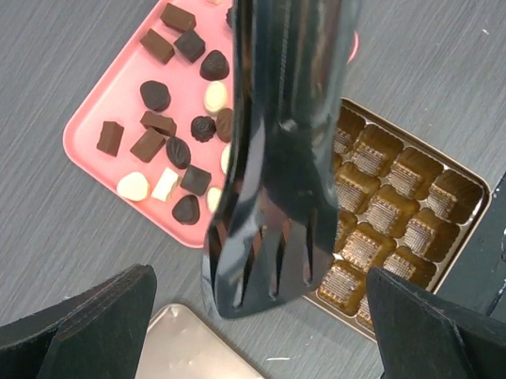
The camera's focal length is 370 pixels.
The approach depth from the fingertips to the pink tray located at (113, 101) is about 30 cm.
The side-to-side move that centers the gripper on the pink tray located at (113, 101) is 17 cm left.
